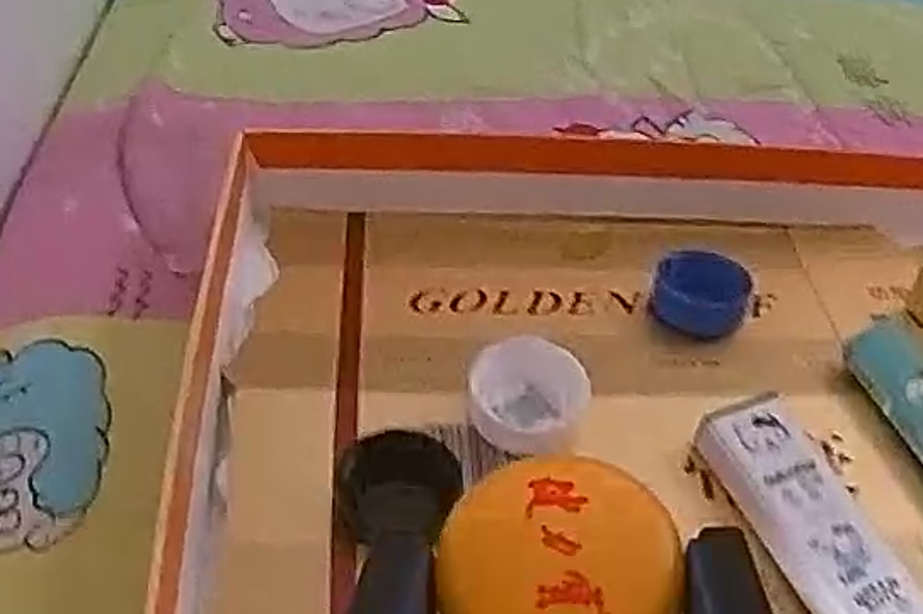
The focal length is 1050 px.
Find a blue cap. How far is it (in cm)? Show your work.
Location: (700, 293)
Endpoints: (651, 284), (753, 309)
Size in pixels = √((753 - 651)² + (309 - 284)²) = 105 px
Real size ≈ 3.1 cm
Depth = focal length · real size / size in pixels = 1050 · 3.1 / 105 = 31.0 cm
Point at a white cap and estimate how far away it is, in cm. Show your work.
Location: (527, 390)
Endpoints: (465, 395), (591, 395)
Size in pixels = 591 - 465 = 126 px
Real size ≈ 3.2 cm
Depth = focal length · real size / size in pixels = 1050 · 3.2 / 126 = 26.7 cm
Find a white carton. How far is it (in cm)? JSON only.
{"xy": [816, 534], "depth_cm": 24.4}
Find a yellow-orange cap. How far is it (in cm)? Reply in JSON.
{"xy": [561, 577], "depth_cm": 11.6}
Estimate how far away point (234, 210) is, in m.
0.30
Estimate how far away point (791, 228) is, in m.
0.36
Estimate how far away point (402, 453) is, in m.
0.24
